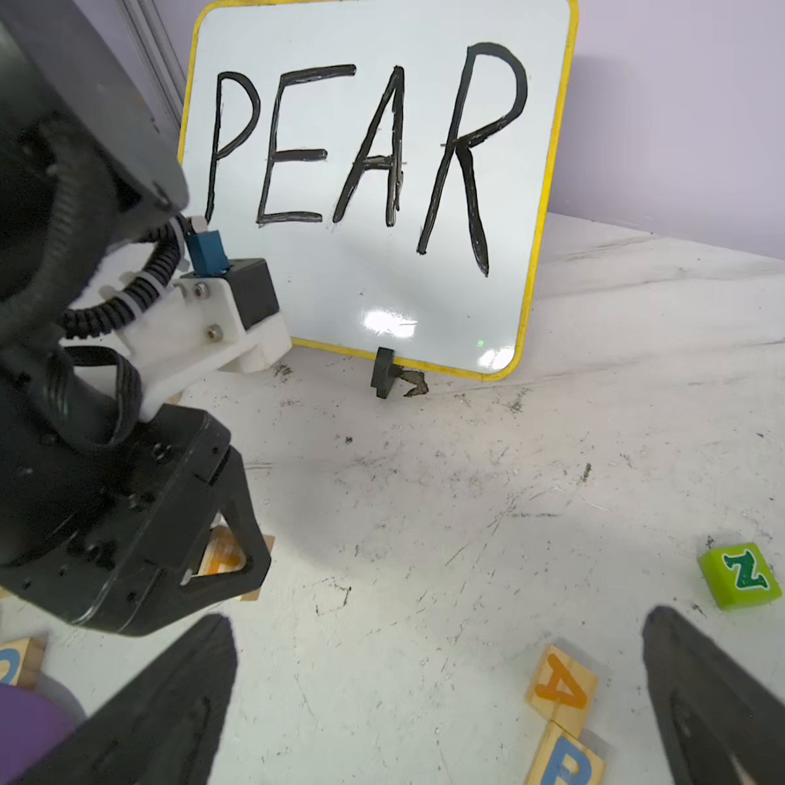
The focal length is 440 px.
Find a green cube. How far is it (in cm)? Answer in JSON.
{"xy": [742, 584], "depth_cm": 25.3}
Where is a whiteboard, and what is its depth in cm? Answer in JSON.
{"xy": [367, 296], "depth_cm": 36.7}
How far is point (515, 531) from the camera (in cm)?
30.1
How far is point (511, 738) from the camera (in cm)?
23.6
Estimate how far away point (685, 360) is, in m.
0.377
